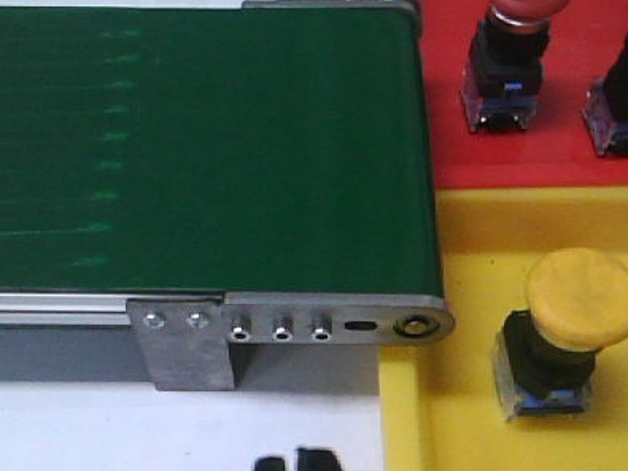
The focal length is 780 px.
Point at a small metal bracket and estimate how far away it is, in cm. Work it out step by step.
Pixel: (178, 331)
Edges: (139, 345), (228, 345)
Size in pixels = 228 - 139 = 89 px
True size ≈ 3.4 cm
Distance = focal length × true size / size in pixels = 780 × 3.4 / 89 = 29.8 cm
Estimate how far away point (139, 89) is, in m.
0.32
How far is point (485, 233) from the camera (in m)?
0.35
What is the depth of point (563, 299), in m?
0.26
